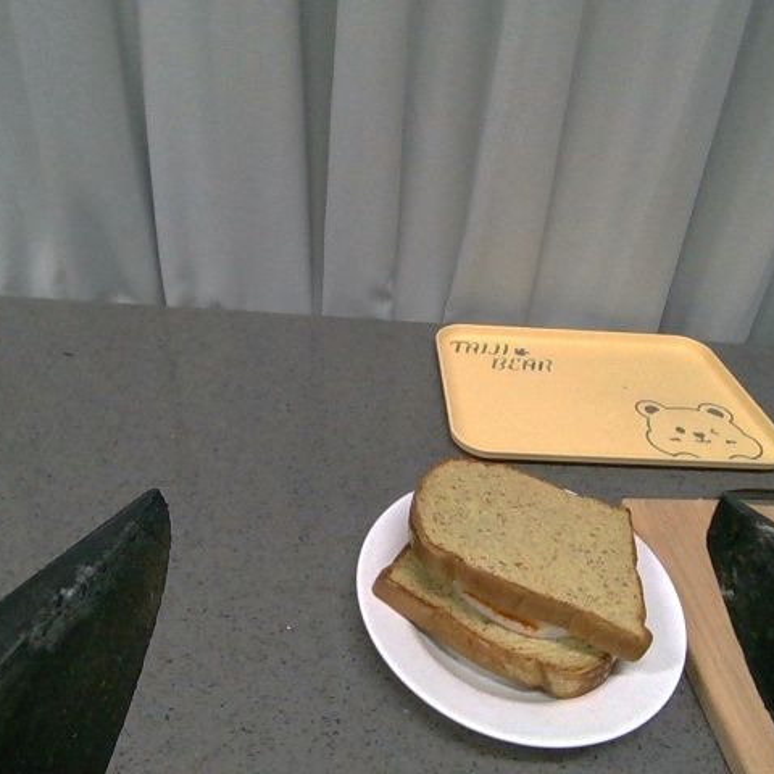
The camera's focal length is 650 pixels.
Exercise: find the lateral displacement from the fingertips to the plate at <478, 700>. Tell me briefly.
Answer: 4.6 centimeters right.
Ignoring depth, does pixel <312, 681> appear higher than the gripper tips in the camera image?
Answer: No.
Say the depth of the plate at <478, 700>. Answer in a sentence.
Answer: The camera is 33.6 centimeters from the plate at <478, 700>.
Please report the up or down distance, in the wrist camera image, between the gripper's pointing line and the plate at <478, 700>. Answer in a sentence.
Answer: Nudge it 23.7 centimeters down.
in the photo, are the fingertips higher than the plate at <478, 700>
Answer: Yes.
